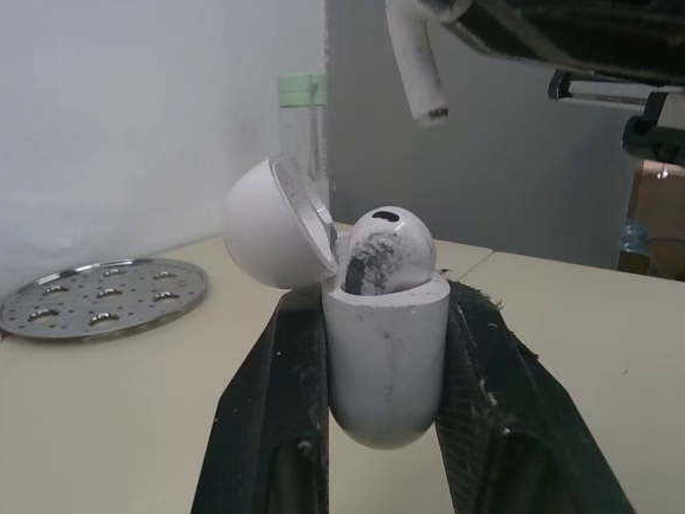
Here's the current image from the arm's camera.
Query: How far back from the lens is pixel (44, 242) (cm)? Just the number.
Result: 59.4
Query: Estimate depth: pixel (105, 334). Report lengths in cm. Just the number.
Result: 46.5
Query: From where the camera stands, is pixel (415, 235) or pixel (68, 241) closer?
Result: pixel (415, 235)
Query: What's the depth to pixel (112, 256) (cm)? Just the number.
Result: 67.2
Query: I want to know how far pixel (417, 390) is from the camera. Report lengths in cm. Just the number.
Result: 7.2
